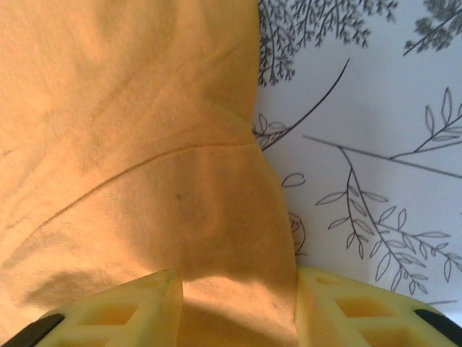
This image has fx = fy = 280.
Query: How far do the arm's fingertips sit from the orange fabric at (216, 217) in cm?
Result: 2.3 cm
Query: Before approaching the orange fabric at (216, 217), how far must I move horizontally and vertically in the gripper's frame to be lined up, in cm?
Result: left by 0.6 cm; up by 2.2 cm
